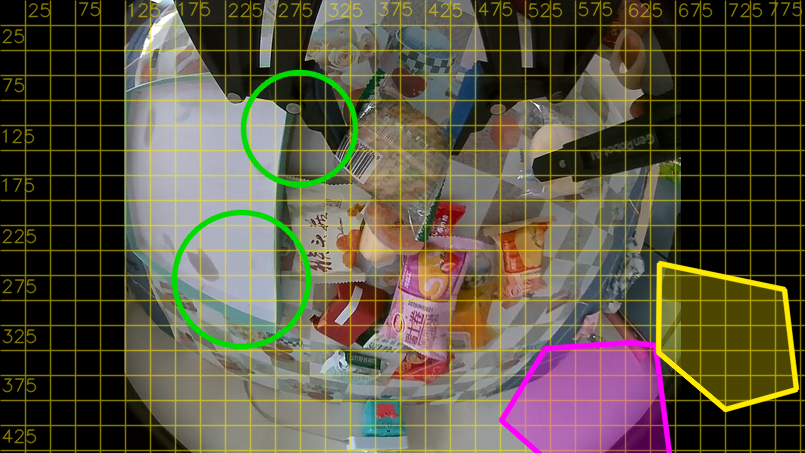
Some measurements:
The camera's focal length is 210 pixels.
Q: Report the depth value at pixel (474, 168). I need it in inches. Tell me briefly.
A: I'd say 6.5 in.
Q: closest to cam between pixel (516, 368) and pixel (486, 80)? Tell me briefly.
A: Pixel (486, 80) is closest.
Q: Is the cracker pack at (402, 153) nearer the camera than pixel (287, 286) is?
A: yep
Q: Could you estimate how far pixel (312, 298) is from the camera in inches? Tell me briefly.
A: It's 7.5 in away.
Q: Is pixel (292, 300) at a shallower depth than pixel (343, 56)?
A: nope
